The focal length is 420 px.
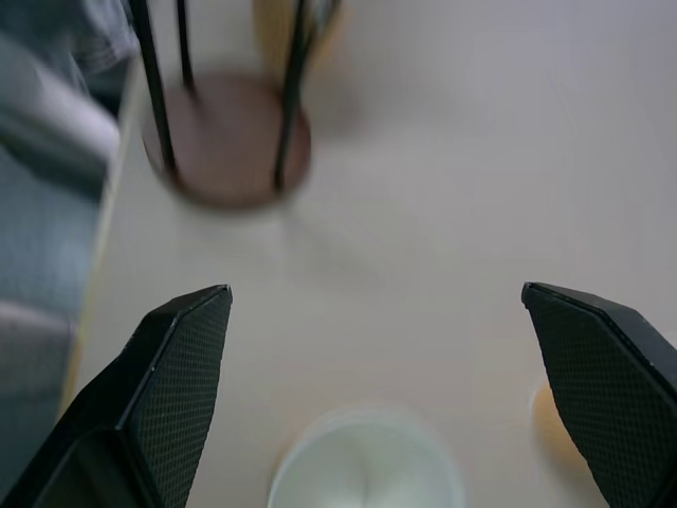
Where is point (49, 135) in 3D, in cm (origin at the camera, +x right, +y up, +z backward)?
(-28.4, 11.8, -41.3)

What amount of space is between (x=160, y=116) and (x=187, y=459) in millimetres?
193

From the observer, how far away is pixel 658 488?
0.210 feet

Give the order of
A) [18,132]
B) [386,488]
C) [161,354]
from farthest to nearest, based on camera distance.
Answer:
[18,132] → [386,488] → [161,354]

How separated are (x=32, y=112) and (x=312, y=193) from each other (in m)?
0.308

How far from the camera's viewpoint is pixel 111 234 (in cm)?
24.2

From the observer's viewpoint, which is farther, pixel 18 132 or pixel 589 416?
pixel 18 132

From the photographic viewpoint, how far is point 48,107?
16.02 inches

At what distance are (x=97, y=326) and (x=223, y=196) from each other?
102 mm

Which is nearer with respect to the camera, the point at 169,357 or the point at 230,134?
the point at 169,357

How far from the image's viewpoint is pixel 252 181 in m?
0.269

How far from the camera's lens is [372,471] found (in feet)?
0.770

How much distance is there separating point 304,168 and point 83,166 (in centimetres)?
31.0

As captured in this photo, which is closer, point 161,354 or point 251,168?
point 161,354

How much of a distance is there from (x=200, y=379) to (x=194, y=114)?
23.3 cm

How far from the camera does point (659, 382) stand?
0.062 meters

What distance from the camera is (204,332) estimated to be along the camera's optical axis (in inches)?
3.35

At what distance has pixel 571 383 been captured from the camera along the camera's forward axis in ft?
0.270

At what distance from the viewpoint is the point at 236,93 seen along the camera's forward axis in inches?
11.34

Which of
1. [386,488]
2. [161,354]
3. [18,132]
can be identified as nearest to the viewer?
[161,354]

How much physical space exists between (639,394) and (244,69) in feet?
0.984

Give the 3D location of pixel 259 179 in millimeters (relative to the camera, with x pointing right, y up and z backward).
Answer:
(-48, 49, -272)

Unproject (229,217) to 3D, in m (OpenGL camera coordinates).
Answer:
(-0.065, 0.023, -0.263)
